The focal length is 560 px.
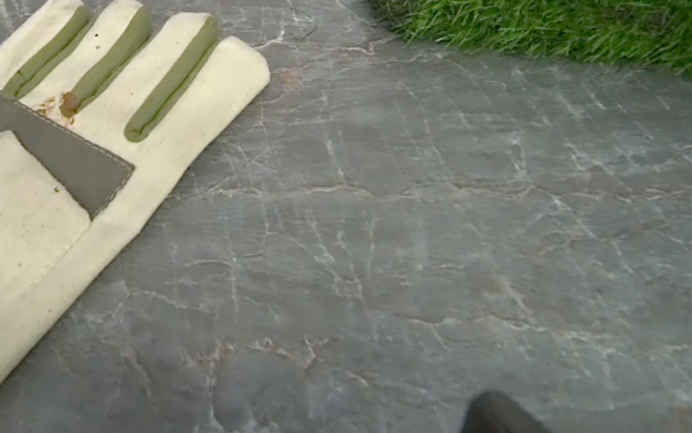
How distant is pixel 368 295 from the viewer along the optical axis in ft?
0.743

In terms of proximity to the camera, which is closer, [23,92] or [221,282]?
[221,282]

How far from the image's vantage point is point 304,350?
0.211 meters

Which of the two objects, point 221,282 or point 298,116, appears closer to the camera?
point 221,282

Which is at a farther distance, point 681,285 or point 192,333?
point 681,285

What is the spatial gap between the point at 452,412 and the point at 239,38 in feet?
0.644

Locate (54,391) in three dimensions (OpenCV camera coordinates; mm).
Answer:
(-99, 57, 185)

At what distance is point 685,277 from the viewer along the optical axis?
0.824ft

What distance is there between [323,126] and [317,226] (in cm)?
5.4

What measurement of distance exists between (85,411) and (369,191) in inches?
5.38

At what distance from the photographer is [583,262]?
0.249 meters

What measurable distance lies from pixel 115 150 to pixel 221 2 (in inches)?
5.02

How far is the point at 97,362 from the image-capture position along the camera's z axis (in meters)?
0.194

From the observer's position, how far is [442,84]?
0.297 meters

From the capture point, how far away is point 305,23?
12.50 inches

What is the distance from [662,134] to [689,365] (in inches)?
4.01

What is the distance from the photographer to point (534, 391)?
0.710ft

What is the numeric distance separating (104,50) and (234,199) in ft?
0.377

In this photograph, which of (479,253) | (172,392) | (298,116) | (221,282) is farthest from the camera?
(298,116)

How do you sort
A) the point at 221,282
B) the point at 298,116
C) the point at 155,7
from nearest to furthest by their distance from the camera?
the point at 221,282 < the point at 298,116 < the point at 155,7

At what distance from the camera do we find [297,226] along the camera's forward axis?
9.41 inches

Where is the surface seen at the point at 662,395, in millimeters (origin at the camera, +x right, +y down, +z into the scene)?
(90, 48, 224)

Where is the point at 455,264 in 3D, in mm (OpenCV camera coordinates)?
(36, 15, 240)
